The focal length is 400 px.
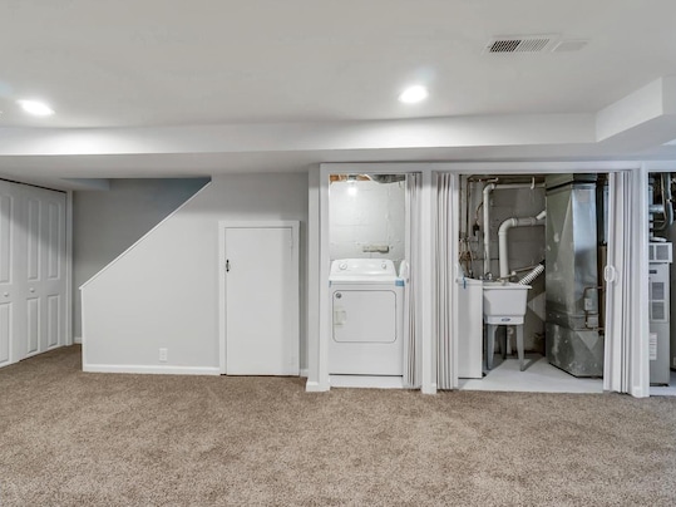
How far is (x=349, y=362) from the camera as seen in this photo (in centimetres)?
373

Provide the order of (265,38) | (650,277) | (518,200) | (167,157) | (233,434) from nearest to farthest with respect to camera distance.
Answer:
(265,38), (233,434), (167,157), (650,277), (518,200)

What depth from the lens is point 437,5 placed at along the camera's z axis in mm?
1591

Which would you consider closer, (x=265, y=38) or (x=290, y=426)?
(x=265, y=38)

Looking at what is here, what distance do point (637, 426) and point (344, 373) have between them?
224cm

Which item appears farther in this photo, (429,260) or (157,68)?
(429,260)

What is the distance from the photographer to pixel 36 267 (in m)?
4.55

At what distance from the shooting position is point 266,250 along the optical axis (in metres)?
4.01

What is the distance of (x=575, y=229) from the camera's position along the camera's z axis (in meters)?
4.17

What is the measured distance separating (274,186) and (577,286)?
10.7 feet

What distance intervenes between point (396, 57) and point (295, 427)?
2477 mm

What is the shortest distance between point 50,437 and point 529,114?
4058 millimetres

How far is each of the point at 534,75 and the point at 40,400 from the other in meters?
4.36

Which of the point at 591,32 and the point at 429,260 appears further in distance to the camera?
the point at 429,260

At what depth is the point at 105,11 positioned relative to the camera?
61.4 inches

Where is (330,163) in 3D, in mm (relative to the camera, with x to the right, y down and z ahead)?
(-73, -797, 3528)

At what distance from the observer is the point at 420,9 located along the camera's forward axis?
161 cm

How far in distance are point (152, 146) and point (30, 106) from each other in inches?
31.4

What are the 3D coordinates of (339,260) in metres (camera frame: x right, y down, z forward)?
(0.01, 0.07, 4.05)

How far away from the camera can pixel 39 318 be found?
4601 mm

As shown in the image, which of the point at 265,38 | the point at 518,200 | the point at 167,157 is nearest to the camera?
the point at 265,38

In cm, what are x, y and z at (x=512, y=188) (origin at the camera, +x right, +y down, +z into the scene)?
(214, -80, 502)

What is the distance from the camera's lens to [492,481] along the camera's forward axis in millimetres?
2269
